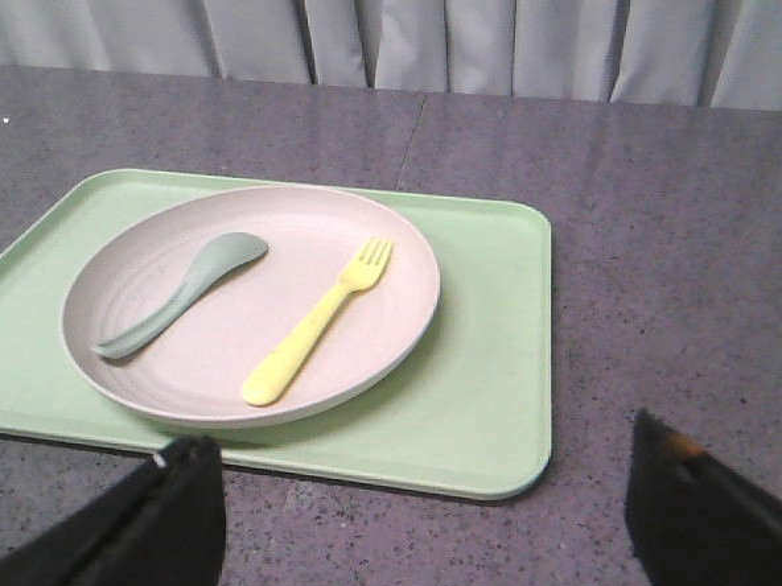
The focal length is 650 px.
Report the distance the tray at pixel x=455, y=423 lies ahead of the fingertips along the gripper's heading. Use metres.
Around 0.210 metres.

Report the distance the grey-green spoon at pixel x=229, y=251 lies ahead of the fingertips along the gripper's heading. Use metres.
Around 0.340 metres.

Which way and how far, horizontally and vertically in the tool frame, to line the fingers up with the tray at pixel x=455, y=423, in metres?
Right by 0.021 metres / down by 0.115 metres.

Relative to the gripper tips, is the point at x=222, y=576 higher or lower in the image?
Lower.

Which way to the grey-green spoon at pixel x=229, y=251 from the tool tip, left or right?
Left.

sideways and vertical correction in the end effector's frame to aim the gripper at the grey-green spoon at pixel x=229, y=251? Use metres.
Left by 0.130 metres / down by 0.056 metres.

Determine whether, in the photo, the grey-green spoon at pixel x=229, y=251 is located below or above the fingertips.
Above.

